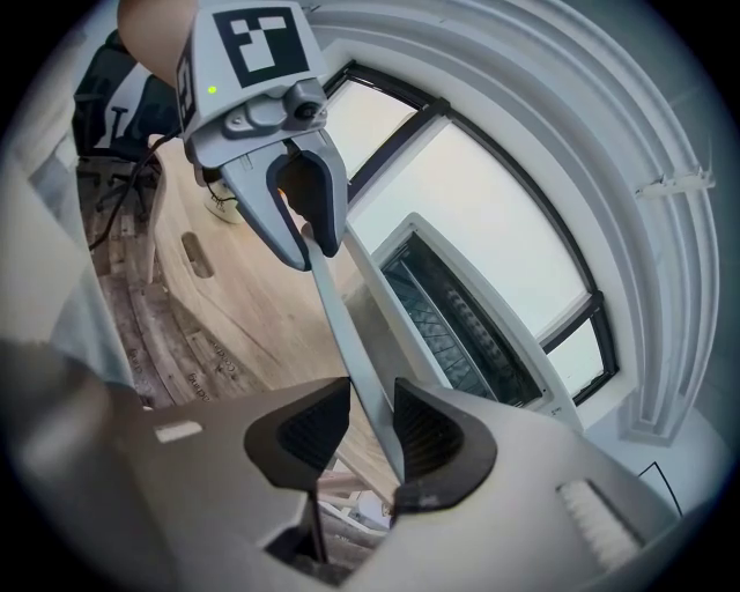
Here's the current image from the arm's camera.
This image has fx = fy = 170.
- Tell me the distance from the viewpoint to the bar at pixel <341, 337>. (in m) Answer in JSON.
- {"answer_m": 0.125}
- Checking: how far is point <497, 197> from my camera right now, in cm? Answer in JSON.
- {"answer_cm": 84.2}
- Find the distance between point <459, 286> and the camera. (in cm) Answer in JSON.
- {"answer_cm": 23.9}
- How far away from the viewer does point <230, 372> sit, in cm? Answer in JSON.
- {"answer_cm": 65.7}
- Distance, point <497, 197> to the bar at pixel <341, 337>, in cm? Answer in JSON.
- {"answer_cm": 123.2}
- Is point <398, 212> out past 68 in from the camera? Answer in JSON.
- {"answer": false}
